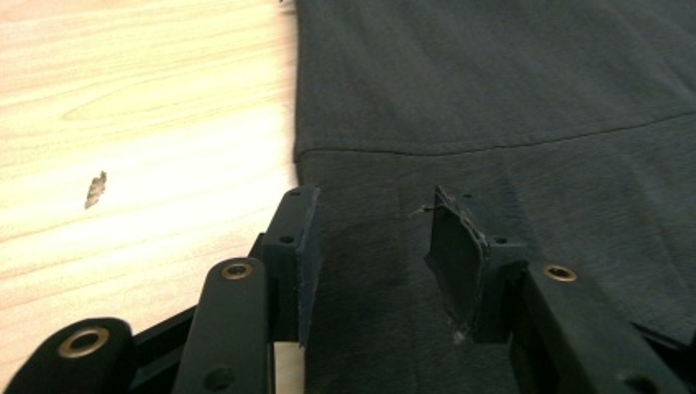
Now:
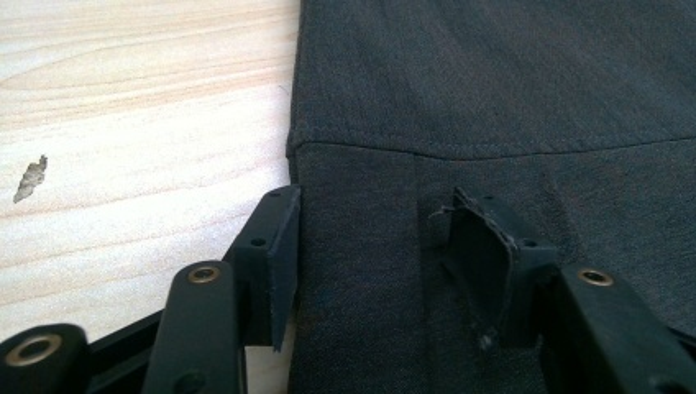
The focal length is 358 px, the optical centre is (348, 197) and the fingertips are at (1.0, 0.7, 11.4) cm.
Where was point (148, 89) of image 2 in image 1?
[179, 113]
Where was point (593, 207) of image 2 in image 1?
[539, 188]
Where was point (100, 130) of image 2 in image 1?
[145, 149]
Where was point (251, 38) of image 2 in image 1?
[258, 66]
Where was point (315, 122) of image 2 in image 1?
[315, 133]
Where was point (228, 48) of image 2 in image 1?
[240, 76]
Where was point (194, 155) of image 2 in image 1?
[220, 164]
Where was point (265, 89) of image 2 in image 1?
[272, 108]
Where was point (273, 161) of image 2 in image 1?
[283, 166]
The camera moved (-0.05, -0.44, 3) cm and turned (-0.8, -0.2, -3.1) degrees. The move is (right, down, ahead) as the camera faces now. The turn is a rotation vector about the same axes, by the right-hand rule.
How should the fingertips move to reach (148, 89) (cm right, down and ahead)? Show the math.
In image 1: (179, 113)
Lens distortion: small
Corrected for the turn = (179, 113) rotated by (0.8, 0.2, 3.1) degrees = (185, 99)
Shift in x = 185 - 148 = 37 px
Pixels from centre = 185 - 348 = -163 px
Depth = (focal length · move right - pixels from centre · move ahead) / shift = (358 · (-0.05) - (-163) · 3) / 37 = (-17.9 - (-489)) / 37 = 471.1 / 37 = 12.7 cm
Right of the camera = (x - centre x) · depth / focal length = (148 - 348) · 12.7 / 358 = -7.1 cm
Down from the camera = (y - centre y) · depth / focal length = (89 - 197) · 12.7 / 358 = -3.8 cm
Offset = (right, down, depth) - fingertips = (-7.1, -3.8, 12.7) - (1.0, 0.7, 11.4) = (-8.1, -4.5, 1.3) cm
Between the fingers? no
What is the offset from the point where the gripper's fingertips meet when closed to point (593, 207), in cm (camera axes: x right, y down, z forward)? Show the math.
In image 1: (539, 188)
Lens distortion: small
Corrected for the turn = (539, 188) rotated by (0.8, 0.2, 3.1) degrees = (541, 193)
Shift in x = 541 - 593 = -52 px
Pixels from centre = 541 - 348 = 193 px
Depth = (focal length · move right - pixels from centre · move ahead) / shift = (358 · (-0.05) - 193 · 3) / (-52) = (-17.9 - 579) / (-52) = -596.9 / (-52) = 11.5 cm
Right of the camera = (x - centre x) · depth / focal length = (593 - 348) · 11.5 / 358 = 7.9 cm
Down from the camera = (y - centre y) · depth / focal length = (207 - 197) · 11.5 / 358 = 0.3 cm
Offset = (right, down, depth) - fingertips = (7.9, 0.3, 11.5) - (1.0, 0.7, 11.4) = (6.9, -0.4, 0.1) cm
Between the fingers? no
